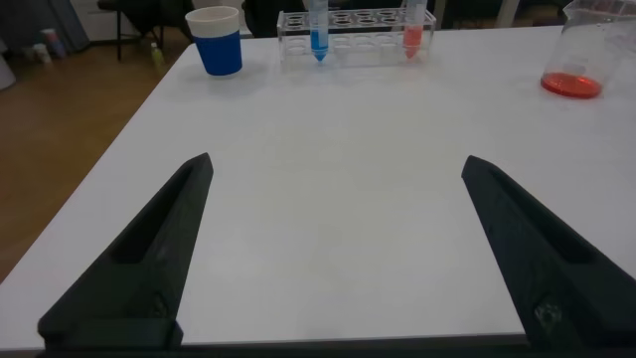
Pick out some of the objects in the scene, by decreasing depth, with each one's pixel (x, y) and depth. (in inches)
1. yellow bottle: [157, 56], 84.1 in
2. clear plastic tube rack: [370, 37], 22.7 in
3. tube with red liquid: [410, 49], 19.9 in
4. tube with blue liquid: [318, 13], 18.2 in
5. blue and white cup: [215, 30], 17.7 in
6. glass beaker: [589, 48], 15.1 in

